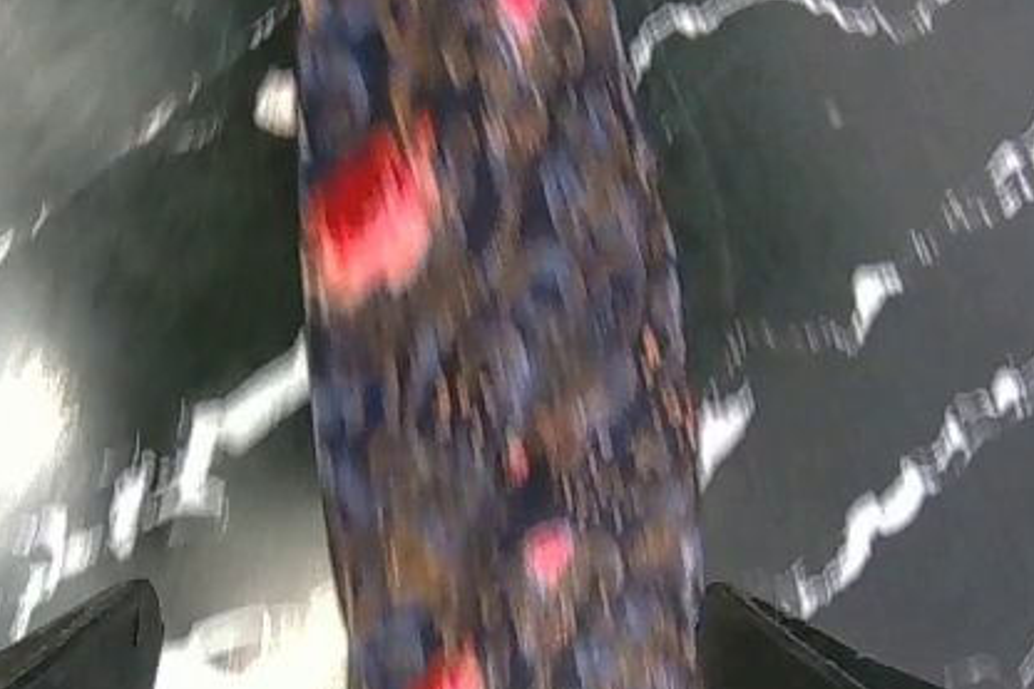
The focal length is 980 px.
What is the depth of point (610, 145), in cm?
14.7
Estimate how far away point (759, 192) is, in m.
0.156
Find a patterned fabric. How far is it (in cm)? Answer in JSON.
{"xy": [503, 404], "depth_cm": 15.6}
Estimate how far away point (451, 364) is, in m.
0.151
